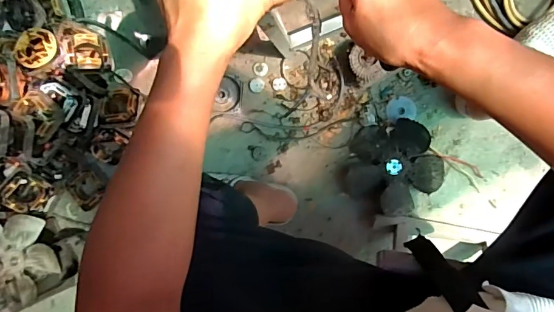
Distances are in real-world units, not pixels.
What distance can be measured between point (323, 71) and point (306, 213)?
0.30 meters

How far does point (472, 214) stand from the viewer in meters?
0.83

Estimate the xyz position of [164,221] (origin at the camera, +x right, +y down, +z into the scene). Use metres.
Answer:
(-0.081, 0.047, 0.311)

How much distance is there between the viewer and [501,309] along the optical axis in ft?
1.23

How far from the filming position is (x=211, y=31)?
0.32 metres

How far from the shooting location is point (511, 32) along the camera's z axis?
0.77 meters

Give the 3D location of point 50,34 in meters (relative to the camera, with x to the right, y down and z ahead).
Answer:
(-0.437, -0.236, 0.837)

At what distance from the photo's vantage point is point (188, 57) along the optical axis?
0.32 metres

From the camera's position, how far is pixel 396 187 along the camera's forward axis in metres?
0.81

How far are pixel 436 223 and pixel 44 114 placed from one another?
794 mm

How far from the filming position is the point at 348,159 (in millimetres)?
844

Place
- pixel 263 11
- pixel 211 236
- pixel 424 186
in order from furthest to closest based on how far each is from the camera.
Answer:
1. pixel 424 186
2. pixel 211 236
3. pixel 263 11

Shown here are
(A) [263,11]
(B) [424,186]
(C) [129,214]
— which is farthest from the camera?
(B) [424,186]

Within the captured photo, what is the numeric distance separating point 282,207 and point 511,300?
0.48 meters

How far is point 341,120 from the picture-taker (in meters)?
0.85

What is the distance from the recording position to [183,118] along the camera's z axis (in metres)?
0.32

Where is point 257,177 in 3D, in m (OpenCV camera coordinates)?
(-0.039, 0.045, 0.888)

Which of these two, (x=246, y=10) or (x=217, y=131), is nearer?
(x=246, y=10)

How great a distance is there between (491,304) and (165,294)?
296mm

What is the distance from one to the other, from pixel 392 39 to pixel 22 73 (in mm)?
790

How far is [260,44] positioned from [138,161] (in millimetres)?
619

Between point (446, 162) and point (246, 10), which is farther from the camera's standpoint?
point (446, 162)
